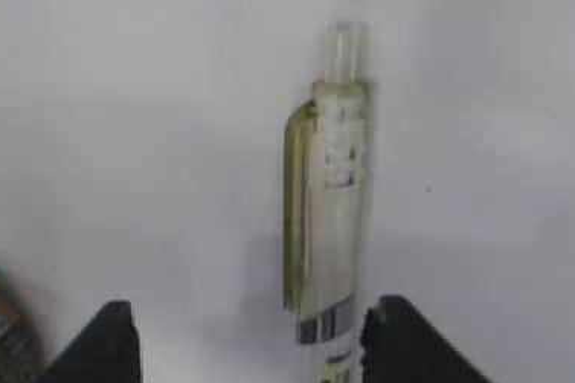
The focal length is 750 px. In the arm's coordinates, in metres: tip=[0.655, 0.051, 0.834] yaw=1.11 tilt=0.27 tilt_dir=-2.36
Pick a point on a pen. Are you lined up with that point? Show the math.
Pen: at (327, 269)
Spot straight below the gripper: (282, 244)
Gap right in the picture ≈ 0.009 m
Gap up in the picture ≈ -0.003 m
Picture right, in the arm's axes = (cos(yaw), sin(yaw)) = (cos(1.11), sin(1.11)) = (0.445, 0.896)
Picture up, in the arm's axes = (-sin(yaw), cos(yaw)) = (-0.896, 0.445)
Move = gap right * picture right + gap up * picture up = 0.009 * (0.445, 0.896) + (-0.003) * (-0.896, 0.445) = (0.007, 0.007) m
Target = tip + move = (0.655, 0.051) + (0.007, 0.007) = (0.662, 0.058) m
Length of the move = sqrt(0.007^2 + 0.007^2) = 0.010 m
Lined up (within 0.02 m)? 0.010 < 0.02, so yes
